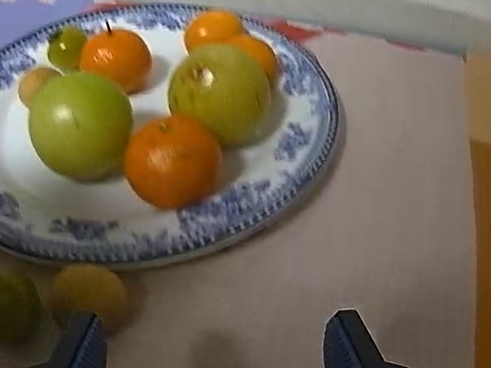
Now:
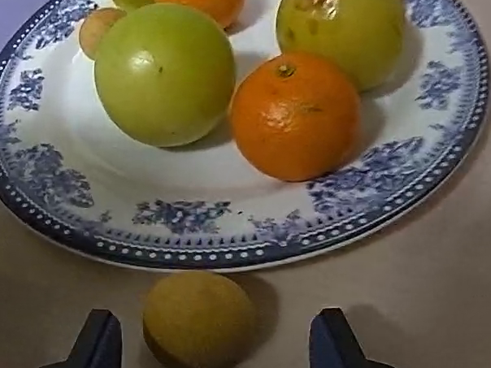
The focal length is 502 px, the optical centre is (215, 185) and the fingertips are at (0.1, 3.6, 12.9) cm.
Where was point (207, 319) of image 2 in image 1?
[93, 298]
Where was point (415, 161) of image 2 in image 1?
[260, 198]
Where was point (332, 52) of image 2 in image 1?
[204, 115]
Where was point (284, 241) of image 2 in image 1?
[154, 250]
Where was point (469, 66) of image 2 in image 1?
[321, 127]
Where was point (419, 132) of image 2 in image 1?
[268, 176]
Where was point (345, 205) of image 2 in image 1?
[201, 227]
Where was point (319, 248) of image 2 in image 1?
[178, 256]
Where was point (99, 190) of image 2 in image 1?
[25, 208]
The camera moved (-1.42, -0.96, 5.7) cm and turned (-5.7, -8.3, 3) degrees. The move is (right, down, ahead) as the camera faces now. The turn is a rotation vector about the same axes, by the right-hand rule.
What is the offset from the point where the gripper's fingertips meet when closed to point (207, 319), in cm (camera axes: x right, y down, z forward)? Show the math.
Same point in image 1: (93, 298)
Lens distortion: small
Corrected for the turn = (93, 298) rotated by (5.7, 8.3, -3) degrees = (174, 249)
Parallax in y = 249 - 319 = -70 px
Pixels from centre = 249 - 185 = 64 px
Depth = (focal length * move down - pixels from centre * move ahead) / parallax = (502 * (-0.96) - 64 * 5.7) / (-70) = (-481.92 - 364.8) / (-70) = -846.72 / (-70) = 12.1 cm
Right of the camera = (x - centre x) * depth / focal length = (207 - 215) * 12.1 / 502 = -0.2 cm
Down from the camera = (y - centre y) * depth / focal length = (319 - 185) * 12.1 / 502 = 3.2 cm
From the fingertips = (right, down, depth) - fingertips = (-0.2, 3.2, 12.1) - (0.1, 3.6, 12.9) = (-0.3, -0.4, -0.8) cm
Between the fingers? yes
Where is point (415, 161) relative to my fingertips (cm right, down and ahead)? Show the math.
Same point in image 1: (260, 198)
Lens distortion: too large to triangulate
Depth by eye ≈ 15.1 cm
Right of the camera ≈ 6.4 cm
Down from the camera ≈ -0.8 cm
From the fingertips = (right, down, depth) - fingertips = (6.4, -0.8, 15.1) - (0.1, 3.6, 12.9) = (6.3, -4.4, 2.2) cm
Between the fingers? no
